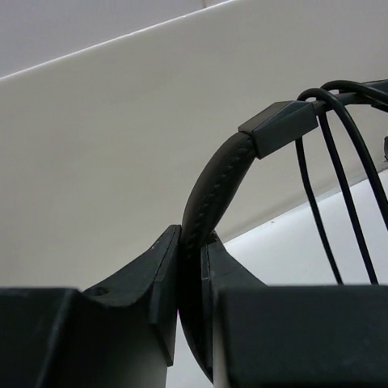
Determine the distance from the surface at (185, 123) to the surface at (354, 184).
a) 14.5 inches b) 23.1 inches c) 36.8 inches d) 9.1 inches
b)

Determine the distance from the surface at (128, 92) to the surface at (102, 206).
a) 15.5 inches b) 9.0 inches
b)

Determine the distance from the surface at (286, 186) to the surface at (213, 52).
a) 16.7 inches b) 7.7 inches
a)

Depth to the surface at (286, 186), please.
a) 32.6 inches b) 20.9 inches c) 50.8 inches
a)

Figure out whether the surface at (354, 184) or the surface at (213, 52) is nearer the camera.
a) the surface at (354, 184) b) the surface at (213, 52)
b)

